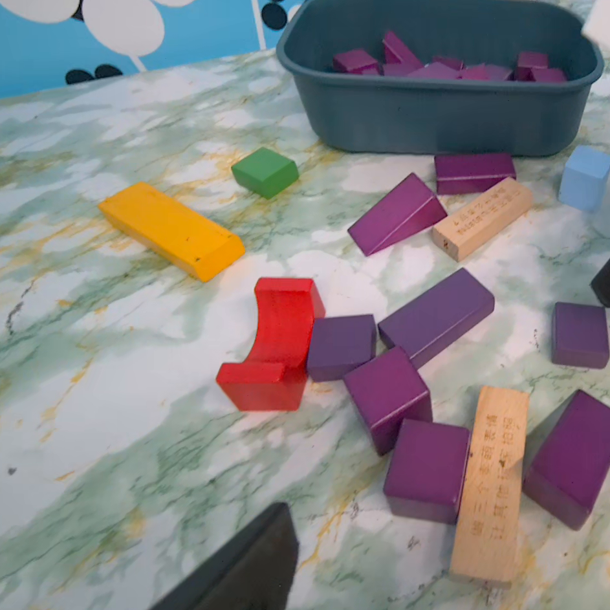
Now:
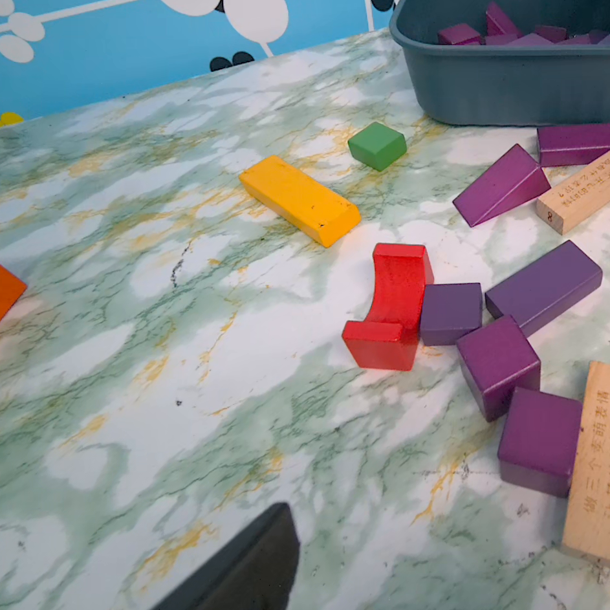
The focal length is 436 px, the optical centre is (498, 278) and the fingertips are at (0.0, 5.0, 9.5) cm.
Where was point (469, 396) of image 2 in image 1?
[360, 432]
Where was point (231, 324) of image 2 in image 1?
[84, 374]
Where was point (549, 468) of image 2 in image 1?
[435, 497]
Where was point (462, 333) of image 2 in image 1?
[352, 367]
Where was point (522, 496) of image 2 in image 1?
[413, 528]
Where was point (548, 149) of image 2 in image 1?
[445, 177]
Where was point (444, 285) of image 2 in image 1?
[335, 318]
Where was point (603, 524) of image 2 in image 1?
[489, 546]
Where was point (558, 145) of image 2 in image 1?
[455, 174]
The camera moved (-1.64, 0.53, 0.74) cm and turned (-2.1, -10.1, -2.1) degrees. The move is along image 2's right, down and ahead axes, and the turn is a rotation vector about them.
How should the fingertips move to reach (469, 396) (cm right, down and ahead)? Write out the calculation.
Same point in image 1: (360, 432)
Lens distortion: small
With the camera's turn undone = (360, 432) rotated by (2.1, 10.1, 2.1) degrees = (437, 405)
Parallax in x = 437 - 469 = -32 px
Pixels from centre = 437 - 498 = -61 px
Depth = (focal length * move right - pixels from centre * move ahead) / parallax = (436 * (-1.64) - (-61) * 0.74) / (-32) = (-715.04 - (-45.14)) / (-32) = -669.9 / (-32) = 20.9 cm
Right of the camera ≈ -1.4 cm
Down from the camera ≈ 5.3 cm
From the fingertips = (right, down, depth) - fingertips = (-1.4, 5.3, 20.9) - (0.0, 5.0, 9.5) = (-1.4, 0.3, 11.4) cm
Is that point where the fingertips would close? no
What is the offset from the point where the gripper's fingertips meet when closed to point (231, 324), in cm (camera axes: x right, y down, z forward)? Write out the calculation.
Same point in image 1: (84, 374)
Lens distortion: small
With the camera's turn undone = (84, 374) rotated by (2.1, 10.1, 2.1) degrees = (210, 334)
Parallax in x = 210 - 231 = -21 px
Pixels from centre = 210 - 498 = -288 px
Depth = (focal length * move right - pixels from centre * move ahead) / parallax = (436 * (-1.64) - (-288) * 0.74) / (-21) = (-715.04 - (-213.12)) / (-21) = -501.92 / (-21) = 23.9 cm
Right of the camera ≈ -14.8 cm
Down from the camera ≈ 2.4 cm
From the fingertips = (right, down, depth) - fingertips = (-14.8, 2.4, 23.9) - (0.0, 5.0, 9.5) = (-14.8, -2.6, 14.4) cm
Is that point where the fingertips would close? no
